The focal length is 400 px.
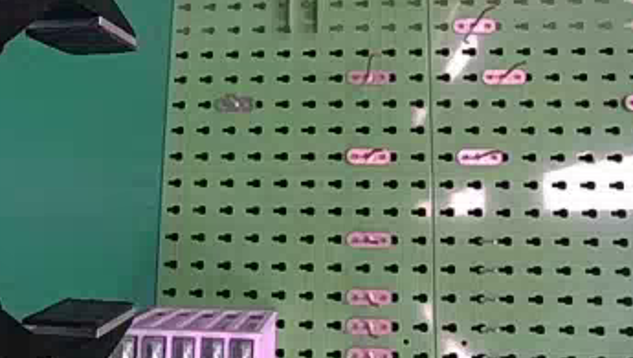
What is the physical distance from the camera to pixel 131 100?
624 millimetres

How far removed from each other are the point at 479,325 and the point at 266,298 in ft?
1.241

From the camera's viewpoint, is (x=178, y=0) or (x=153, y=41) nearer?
(x=153, y=41)

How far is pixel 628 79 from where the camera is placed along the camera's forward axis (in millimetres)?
713

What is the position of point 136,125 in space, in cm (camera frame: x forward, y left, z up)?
(64.0, 29.3, 8.7)

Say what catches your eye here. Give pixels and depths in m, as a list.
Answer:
- green pegboard (430, 173): 0.713 m

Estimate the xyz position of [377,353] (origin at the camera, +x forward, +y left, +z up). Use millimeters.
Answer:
(685, -105, -301)

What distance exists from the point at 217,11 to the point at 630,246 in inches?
33.99

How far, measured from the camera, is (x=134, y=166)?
25.07 inches

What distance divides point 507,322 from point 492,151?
0.297 m

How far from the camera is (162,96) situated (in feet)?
2.394

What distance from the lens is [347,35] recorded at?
2.452ft

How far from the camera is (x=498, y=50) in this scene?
29.73 inches

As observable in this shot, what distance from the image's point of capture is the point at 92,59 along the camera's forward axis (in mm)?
528

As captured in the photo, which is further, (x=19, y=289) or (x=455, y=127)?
(x=455, y=127)

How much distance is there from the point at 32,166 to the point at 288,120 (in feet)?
1.363

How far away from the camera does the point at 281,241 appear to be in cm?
73.7

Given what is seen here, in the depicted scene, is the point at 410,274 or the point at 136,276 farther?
the point at 410,274
